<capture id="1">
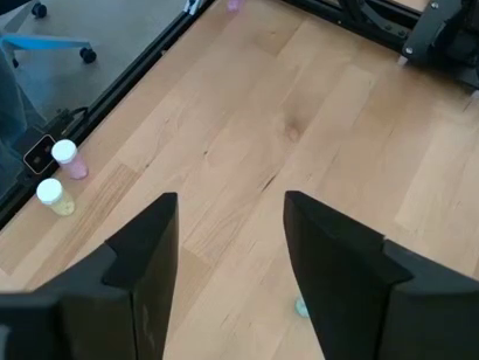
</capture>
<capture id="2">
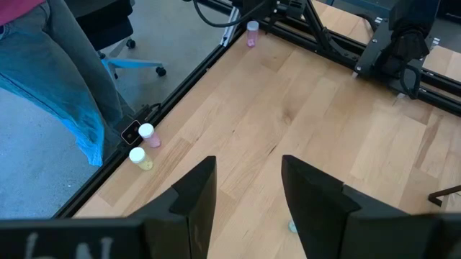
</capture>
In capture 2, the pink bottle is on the left.
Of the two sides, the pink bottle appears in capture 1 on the left.
